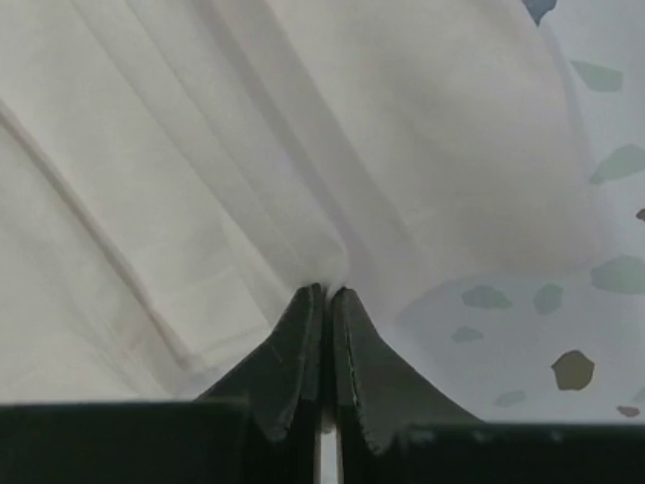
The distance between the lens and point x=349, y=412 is 7.6 cm.
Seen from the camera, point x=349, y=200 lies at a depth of 17.7 cm.
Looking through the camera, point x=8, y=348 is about 21.7 cm away.
